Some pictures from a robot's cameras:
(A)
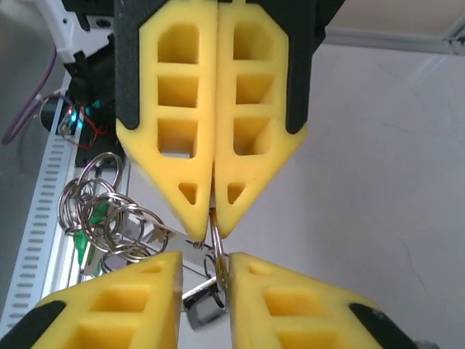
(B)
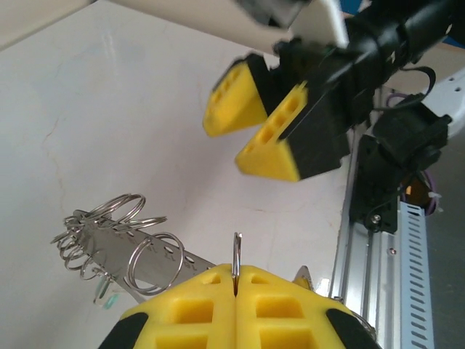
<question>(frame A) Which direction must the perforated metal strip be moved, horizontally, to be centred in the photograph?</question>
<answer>Right</answer>
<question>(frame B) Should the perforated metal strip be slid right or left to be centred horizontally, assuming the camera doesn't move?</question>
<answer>Left</answer>
